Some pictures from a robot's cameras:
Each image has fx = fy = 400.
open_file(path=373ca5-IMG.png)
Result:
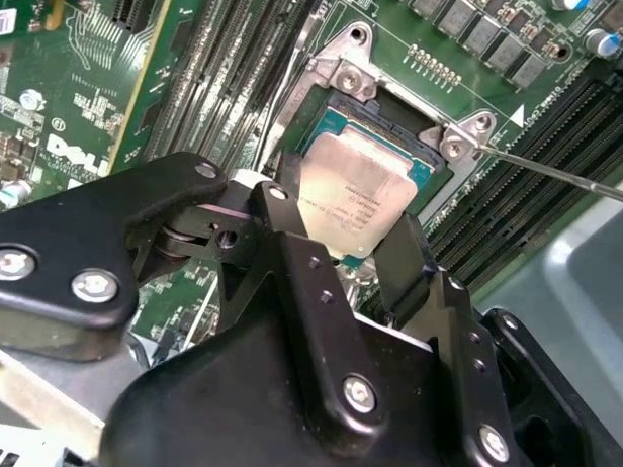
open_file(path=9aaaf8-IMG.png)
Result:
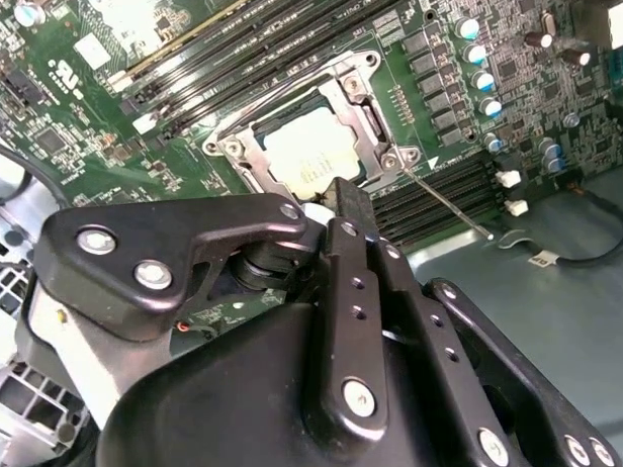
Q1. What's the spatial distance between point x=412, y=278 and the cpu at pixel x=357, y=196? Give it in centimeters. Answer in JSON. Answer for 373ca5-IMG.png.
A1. {"result_cm": 3.7}

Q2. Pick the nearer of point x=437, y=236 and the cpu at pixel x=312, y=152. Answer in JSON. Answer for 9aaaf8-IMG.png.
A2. {"result": "cpu at pixel x=312, y=152"}

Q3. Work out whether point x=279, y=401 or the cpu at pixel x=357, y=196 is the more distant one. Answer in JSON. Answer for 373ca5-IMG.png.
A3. {"result": "cpu at pixel x=357, y=196"}

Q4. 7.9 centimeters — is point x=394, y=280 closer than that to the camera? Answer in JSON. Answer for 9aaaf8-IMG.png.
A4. {"result": false}

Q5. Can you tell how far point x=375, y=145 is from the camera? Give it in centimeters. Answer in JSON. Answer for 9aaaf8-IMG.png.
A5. {"result_cm": 20.9}

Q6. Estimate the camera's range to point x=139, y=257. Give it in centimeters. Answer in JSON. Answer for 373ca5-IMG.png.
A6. {"result_cm": 9.0}

